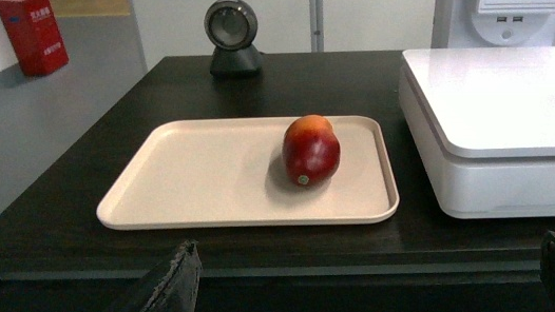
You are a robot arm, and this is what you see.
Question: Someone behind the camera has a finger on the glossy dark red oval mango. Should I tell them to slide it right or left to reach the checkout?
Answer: left

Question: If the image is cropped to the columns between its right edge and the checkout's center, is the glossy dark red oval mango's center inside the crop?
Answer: yes

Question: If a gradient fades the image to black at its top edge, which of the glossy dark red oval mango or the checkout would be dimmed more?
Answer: the glossy dark red oval mango

